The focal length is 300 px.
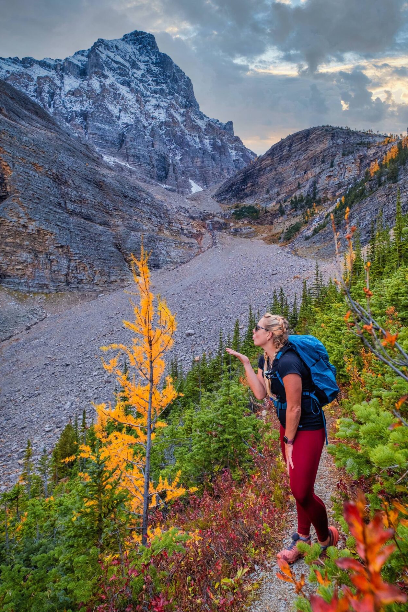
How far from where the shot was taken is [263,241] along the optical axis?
226 feet

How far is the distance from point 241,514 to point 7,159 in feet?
178

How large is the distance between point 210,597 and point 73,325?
36787mm

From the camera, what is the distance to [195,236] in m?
67.3

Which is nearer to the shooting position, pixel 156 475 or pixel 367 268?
pixel 367 268

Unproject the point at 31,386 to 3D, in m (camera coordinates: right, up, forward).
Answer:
(-14.04, -6.50, 26.85)

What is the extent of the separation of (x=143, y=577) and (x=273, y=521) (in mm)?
1600

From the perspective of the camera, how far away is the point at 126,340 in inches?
1255

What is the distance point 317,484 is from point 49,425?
21.4 meters

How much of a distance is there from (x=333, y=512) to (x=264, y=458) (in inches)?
80.2

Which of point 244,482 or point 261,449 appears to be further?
point 261,449

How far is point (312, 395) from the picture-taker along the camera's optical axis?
264cm

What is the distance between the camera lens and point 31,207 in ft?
146

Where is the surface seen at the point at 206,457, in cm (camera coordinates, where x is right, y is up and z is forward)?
(11, -323, 673)

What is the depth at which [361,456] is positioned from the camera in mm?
2723

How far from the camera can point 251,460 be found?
6.21m

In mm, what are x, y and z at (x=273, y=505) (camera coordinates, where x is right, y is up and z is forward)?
(983, -2694, 4179)

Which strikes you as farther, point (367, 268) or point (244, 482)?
point (244, 482)

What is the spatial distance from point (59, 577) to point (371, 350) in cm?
399

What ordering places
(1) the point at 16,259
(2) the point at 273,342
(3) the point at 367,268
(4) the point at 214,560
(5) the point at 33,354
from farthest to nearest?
(1) the point at 16,259
(5) the point at 33,354
(4) the point at 214,560
(2) the point at 273,342
(3) the point at 367,268

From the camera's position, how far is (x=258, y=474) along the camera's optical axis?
17.5 ft

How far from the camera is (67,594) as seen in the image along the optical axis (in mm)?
3350

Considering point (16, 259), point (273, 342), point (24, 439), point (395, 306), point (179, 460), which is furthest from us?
point (16, 259)
